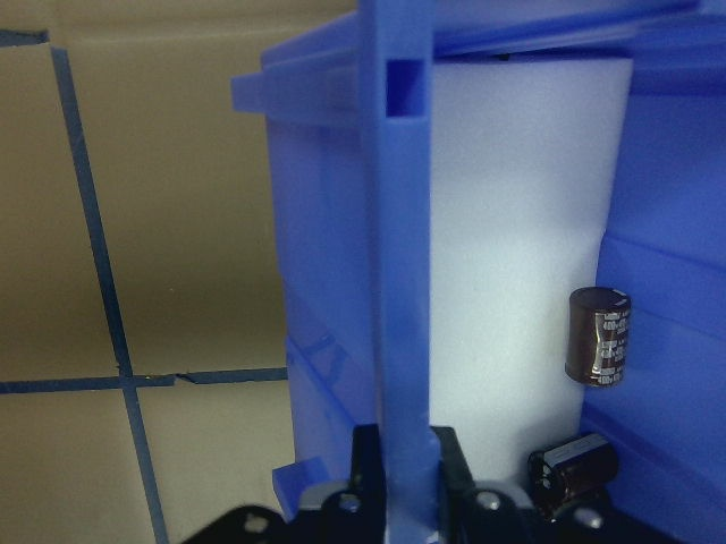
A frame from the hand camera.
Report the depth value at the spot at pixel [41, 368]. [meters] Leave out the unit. 0.389
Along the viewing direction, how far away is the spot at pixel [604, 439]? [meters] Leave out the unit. 0.278
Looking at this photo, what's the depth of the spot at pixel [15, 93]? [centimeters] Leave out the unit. 33.4
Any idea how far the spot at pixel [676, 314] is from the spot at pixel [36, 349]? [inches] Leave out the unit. 16.2
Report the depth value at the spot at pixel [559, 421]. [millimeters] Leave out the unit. 283
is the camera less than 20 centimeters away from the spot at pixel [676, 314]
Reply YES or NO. NO
